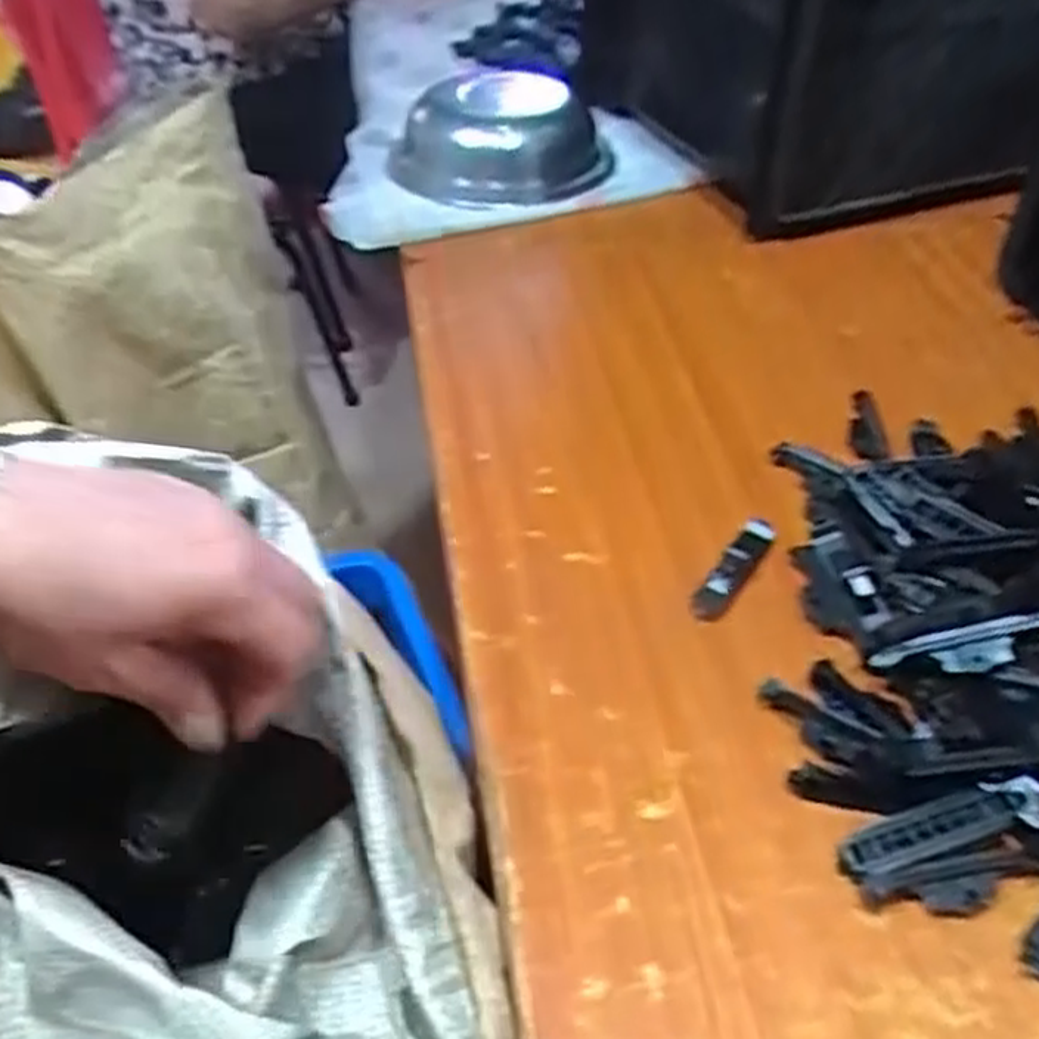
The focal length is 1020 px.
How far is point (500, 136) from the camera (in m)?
0.84
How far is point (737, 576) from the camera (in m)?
0.54
